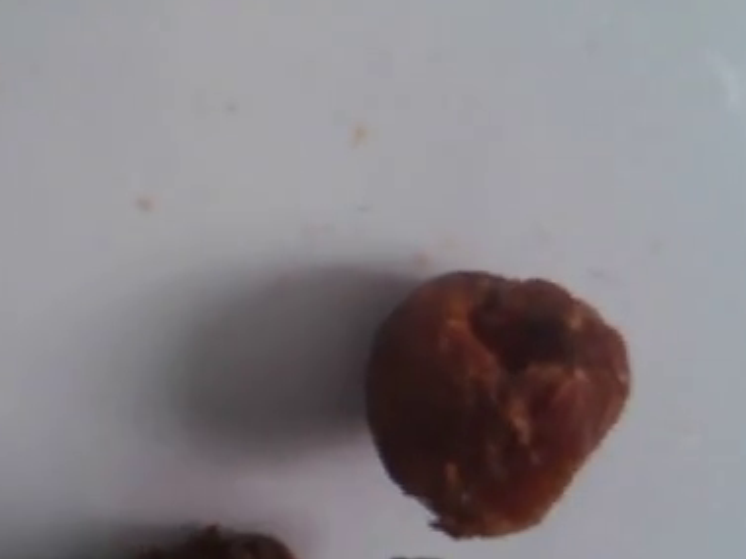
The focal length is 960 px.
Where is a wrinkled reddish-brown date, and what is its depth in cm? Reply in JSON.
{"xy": [497, 373], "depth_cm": 9.6}
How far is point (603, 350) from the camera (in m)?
0.100
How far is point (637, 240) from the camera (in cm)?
11.8
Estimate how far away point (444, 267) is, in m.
0.114
